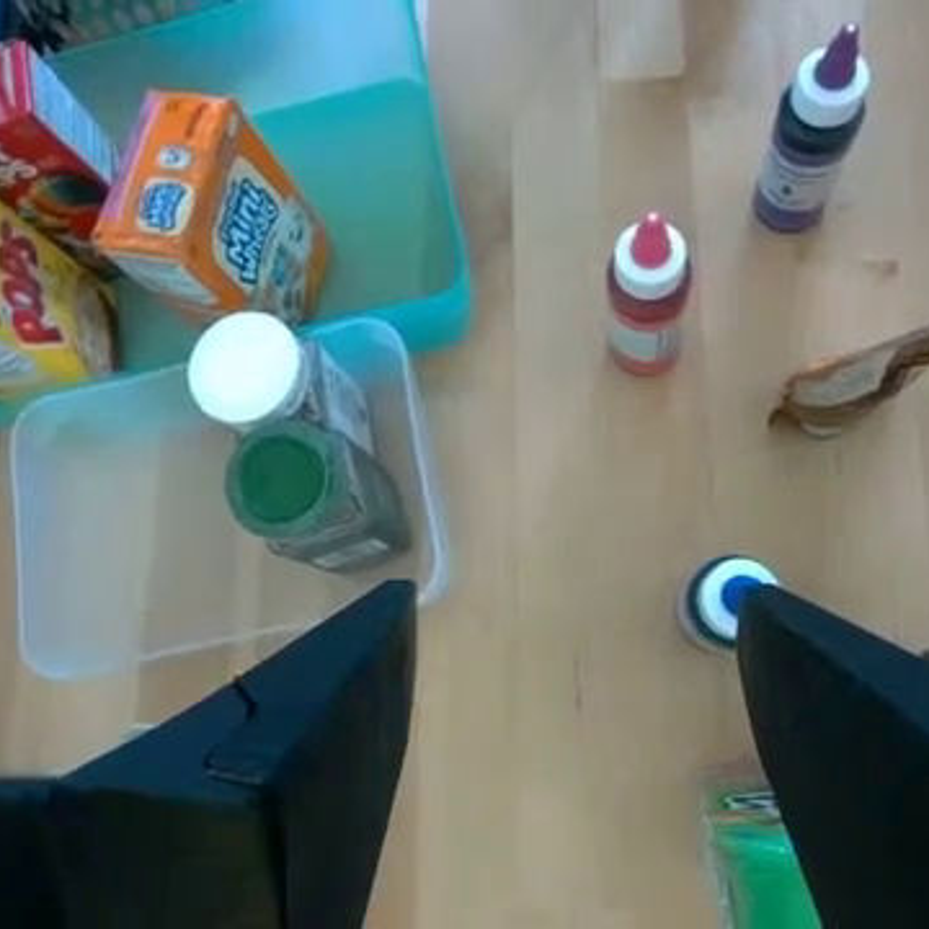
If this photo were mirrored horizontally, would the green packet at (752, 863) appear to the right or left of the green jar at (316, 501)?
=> Left
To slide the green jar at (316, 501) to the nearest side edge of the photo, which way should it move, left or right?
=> Left
